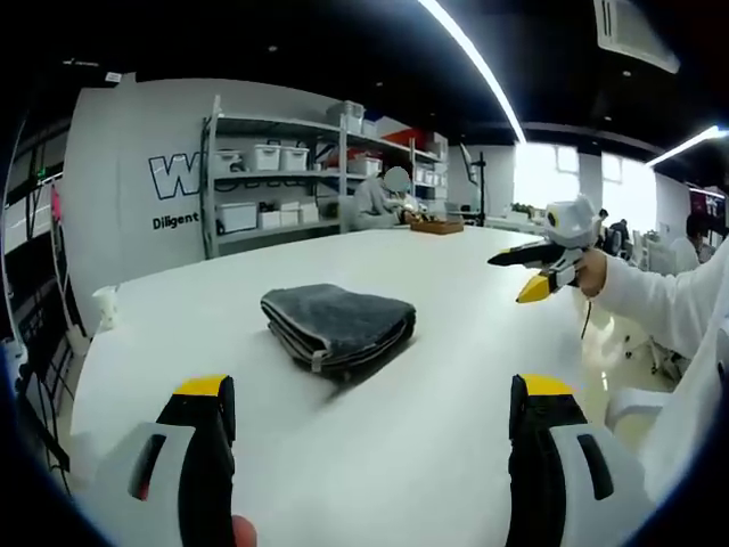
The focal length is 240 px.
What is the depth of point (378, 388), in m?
0.26
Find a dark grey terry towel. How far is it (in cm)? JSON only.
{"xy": [330, 327], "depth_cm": 28.4}
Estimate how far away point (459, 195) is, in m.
5.82
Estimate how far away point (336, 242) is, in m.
1.17
